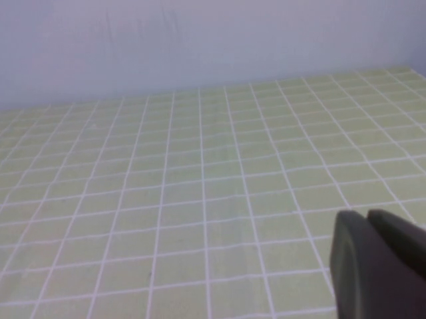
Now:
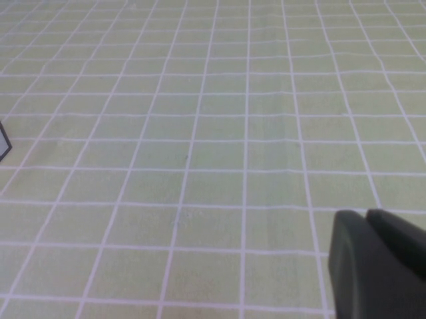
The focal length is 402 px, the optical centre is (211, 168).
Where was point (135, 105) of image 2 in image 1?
[98, 224]
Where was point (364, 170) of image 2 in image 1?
[318, 267]
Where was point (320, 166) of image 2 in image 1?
[278, 267]
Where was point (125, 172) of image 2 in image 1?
[90, 299]
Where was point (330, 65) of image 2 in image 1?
[277, 164]
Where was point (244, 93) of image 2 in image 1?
[201, 200]
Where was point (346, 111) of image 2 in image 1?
[295, 209]
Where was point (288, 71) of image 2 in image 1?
[240, 174]
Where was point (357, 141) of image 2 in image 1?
[309, 238]
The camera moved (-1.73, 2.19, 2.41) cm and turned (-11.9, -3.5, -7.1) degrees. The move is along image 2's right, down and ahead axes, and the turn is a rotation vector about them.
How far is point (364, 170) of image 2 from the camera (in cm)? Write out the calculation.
Match in image 1: (318, 267)
Lens distortion: small
With the camera's turn undone = (318, 267) rotated by (11.9, 3.5, 7.1) degrees = (333, 196)
Disparity in x = 333 - 364 = -31 px
Pixels from centre = 333 - 211 = 122 px
Depth = (focal length * move right - pixels from centre * move ahead) / disparity = (402 * (-1.73) - 122 * 2.41) / (-31) = (-695.46 - 294.02) / (-31) = -989.48 / (-31) = 31.9 cm
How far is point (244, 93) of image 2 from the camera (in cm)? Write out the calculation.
Match in image 1: (201, 200)
Lens distortion: small
With the camera's turn undone = (201, 200) rotated by (11.9, 3.5, 7.1) degrees = (227, 116)
Disparity in y = 116 - 93 = 23 px
Pixels from centre = 116 - 168 = -52 px
Depth = (focal length * move down - pixels from centre * move ahead) / disparity = (402 * 2.19 - (-52) * 2.41) / 23 = (880.38 - (-125.32)) / 23 = 1005.7 / 23 = 43.7 cm
